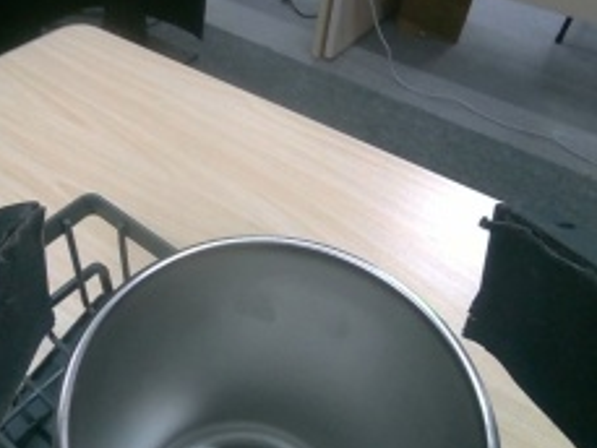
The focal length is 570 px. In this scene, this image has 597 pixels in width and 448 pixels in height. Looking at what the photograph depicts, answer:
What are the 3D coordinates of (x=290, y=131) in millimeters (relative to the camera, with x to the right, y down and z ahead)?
(-7, -70, 427)

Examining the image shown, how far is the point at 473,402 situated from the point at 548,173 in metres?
1.498

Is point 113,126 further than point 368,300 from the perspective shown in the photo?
Yes

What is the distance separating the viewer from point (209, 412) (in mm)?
165

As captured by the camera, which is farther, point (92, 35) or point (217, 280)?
point (92, 35)

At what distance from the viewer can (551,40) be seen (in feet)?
6.585

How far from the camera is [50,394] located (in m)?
0.231

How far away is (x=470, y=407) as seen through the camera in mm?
126

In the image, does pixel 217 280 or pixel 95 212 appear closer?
pixel 217 280

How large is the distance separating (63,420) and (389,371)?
8.0 centimetres

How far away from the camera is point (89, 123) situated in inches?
15.79

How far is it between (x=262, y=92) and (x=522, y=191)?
707 millimetres

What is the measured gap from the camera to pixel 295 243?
0.482 ft

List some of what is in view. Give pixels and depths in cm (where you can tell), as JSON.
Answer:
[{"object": "basket", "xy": [79, 233]}, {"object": "steel cup", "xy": [272, 402], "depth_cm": 16.7}]

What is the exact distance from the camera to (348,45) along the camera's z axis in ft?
5.846

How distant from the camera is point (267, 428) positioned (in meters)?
0.171

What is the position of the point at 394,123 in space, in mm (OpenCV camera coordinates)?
(251, -270, 1558)

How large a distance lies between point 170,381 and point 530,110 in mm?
1716
